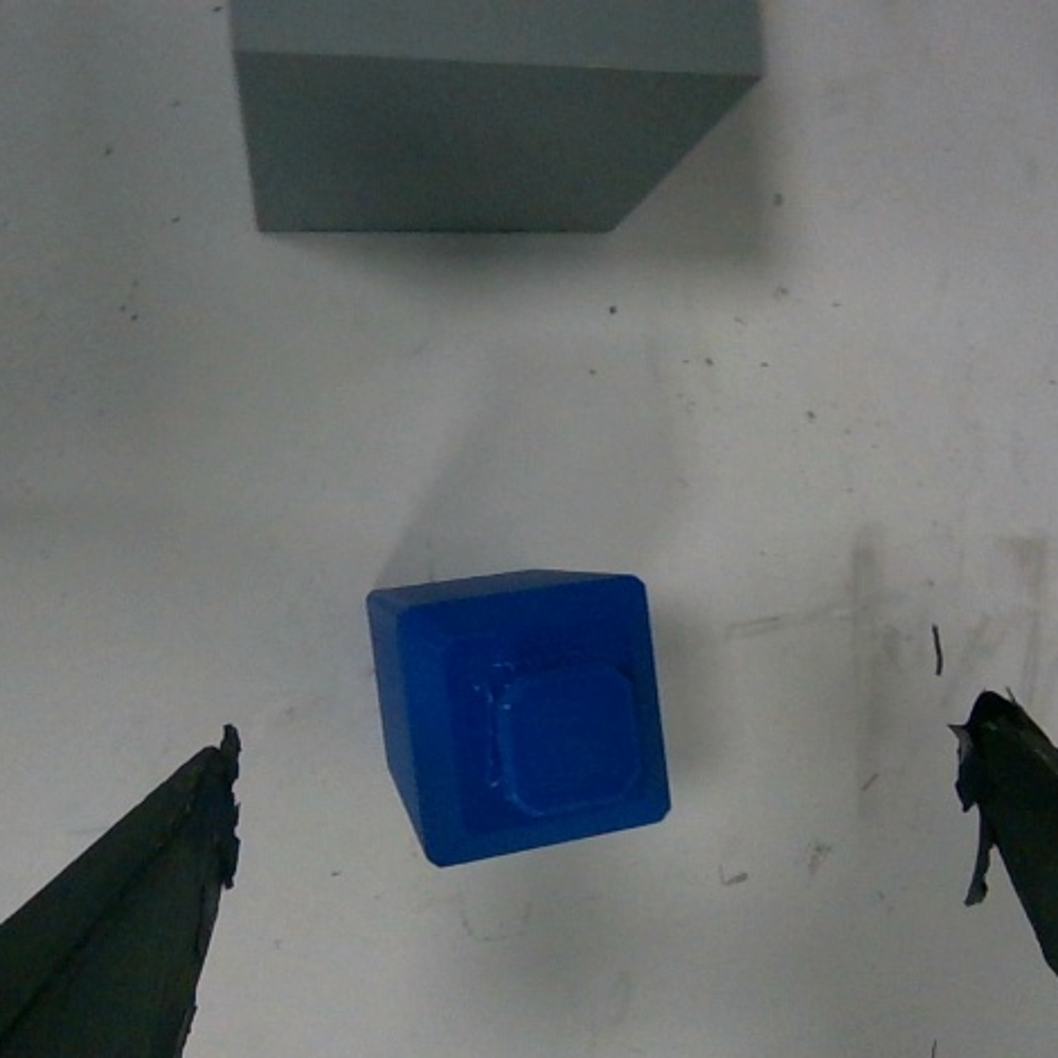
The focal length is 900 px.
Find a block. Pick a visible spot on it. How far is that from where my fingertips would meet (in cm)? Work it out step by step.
Where the fingertips would meet: pixel (564, 752), depth ≈ 10.0 cm
Block: pixel (395, 113), depth ≈ 15.9 cm
Forward = object depth − fingertip depth = 15.9 − 10.0 = 5.9 cm
Right of the fingertips ≈ -2.6 cm
Down from the fingertips ≈ -10.1 cm
Total distance = √(forward² + right² + down²) = √(5.9² + (-2.6)² + (-10.1)²) = 12.0 cm
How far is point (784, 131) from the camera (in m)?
0.246
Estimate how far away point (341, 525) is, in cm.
21.5
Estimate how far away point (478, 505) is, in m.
0.224
